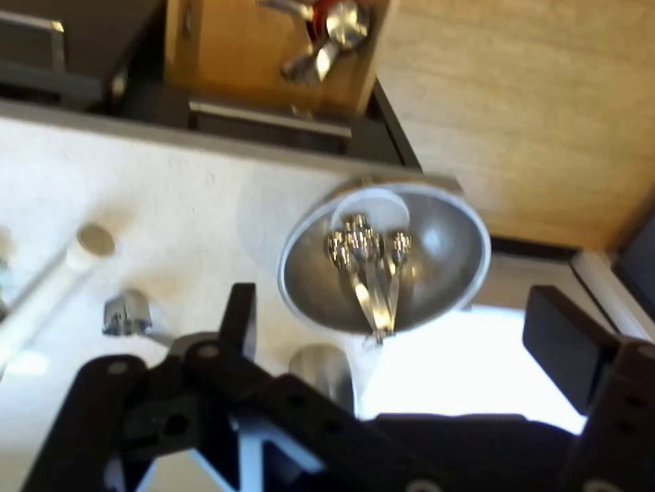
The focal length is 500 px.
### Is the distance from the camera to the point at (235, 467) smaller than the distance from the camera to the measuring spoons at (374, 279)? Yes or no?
yes

